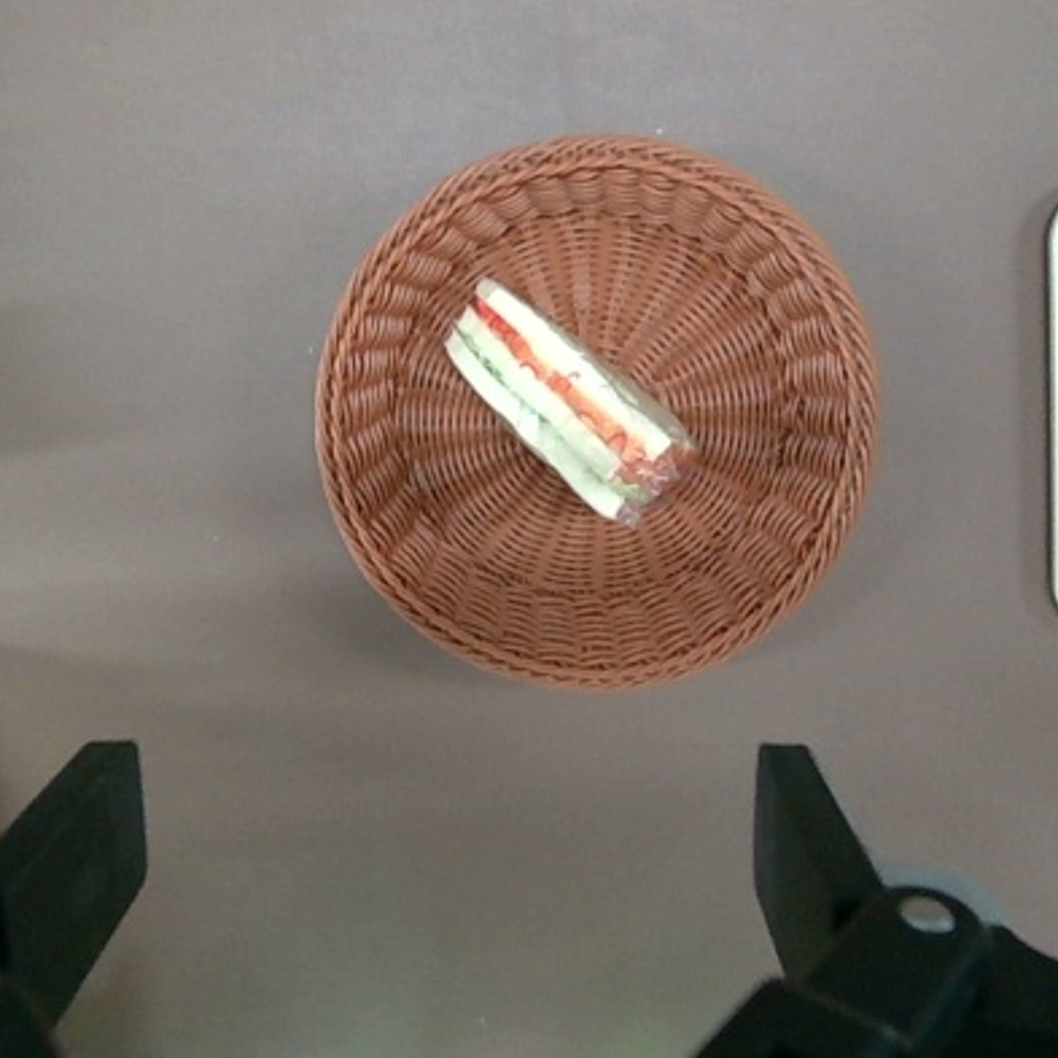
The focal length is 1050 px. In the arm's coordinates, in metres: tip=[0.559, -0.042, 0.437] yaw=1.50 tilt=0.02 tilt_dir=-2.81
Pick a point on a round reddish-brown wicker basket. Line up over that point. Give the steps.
Round reddish-brown wicker basket: at (685, 275)
Spot straight below the gripper: (511, 425)
Gap right in the picture ≈ 0.095 m
Gap up in the picture ≈ 0.071 m
Picture right, in the arm's axes = (cos(yaw), sin(yaw)) = (cos(1.50), sin(1.50)) = (0.071, 0.997)
Picture up, in the arm's axes = (-sin(yaw), cos(yaw)) = (-0.997, 0.071)
Move = gap right · picture right + gap up · picture up = 0.095 · (0.071, 0.997) + 0.071 · (-0.997, 0.071) = (-0.064, 0.100) m
New position = tip + move = (0.559, -0.042) + (-0.064, 0.100) = (0.495, 0.058) m
Length of the move = √((-0.064)² + 0.100²) = 0.119 m
Lined up before moving (within 0.02 m)? 0.119 ≥ 0.02, so no
